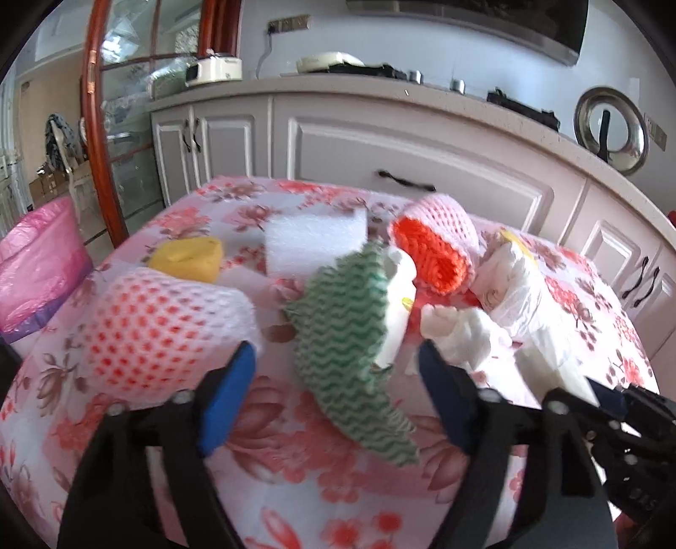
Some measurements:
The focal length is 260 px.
Measured in 3D, the distance from the floral tablecloth located at (296, 456) to the yellow sponge located at (190, 258) is 17.2 cm.
Measured in 3D, the distance from the green wavy cloth located at (347, 334) to the spot at pixel (154, 461) is 13.8 cm.
Measured in 3D, the distance from the spot at pixel (531, 199) to the white foam block located at (313, 241) is 45.9 cm.
Measured in 3D, the distance from the spot at pixel (528, 417) to the spot at pixel (500, 316) is 13.7 cm.
Measured in 3D, the distance from the spot at pixel (442, 232) to the spot at pixel (327, 425) is 16.8 cm.
The distance from the camera to the green wavy cloth located at (347, 334) comes out to 11.9 cm.
Measured from the camera, the closer of the floral tablecloth located at (296, 456) and the yellow sponge located at (190, 258) is the floral tablecloth.
The range from the camera to the white foam block located at (313, 241) is 20.5 cm.
